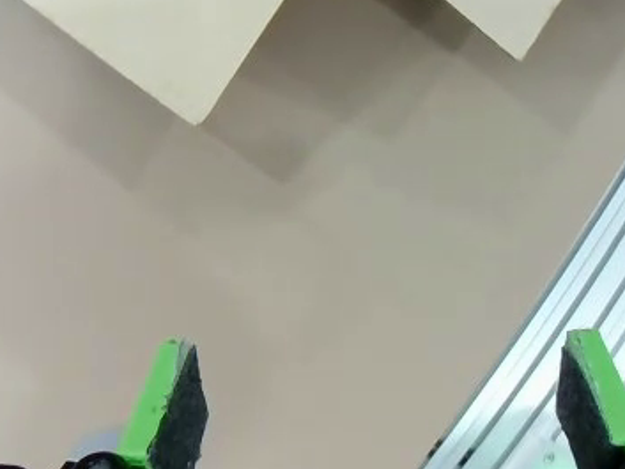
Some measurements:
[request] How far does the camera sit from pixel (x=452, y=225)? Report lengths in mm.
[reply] roughly 401 mm
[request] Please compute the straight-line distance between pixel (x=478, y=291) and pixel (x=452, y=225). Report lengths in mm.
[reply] roughly 46 mm
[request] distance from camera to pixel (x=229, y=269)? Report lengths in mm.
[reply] roughly 403 mm
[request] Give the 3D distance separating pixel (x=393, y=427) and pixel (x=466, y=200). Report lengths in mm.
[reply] roughly 153 mm
